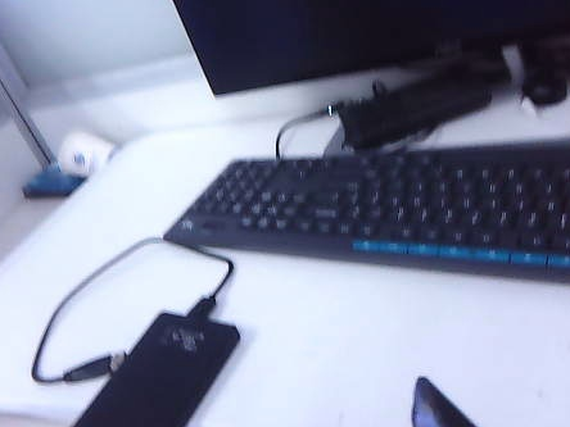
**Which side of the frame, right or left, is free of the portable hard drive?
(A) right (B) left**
(A)

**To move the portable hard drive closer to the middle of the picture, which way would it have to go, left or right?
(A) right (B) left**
(A)

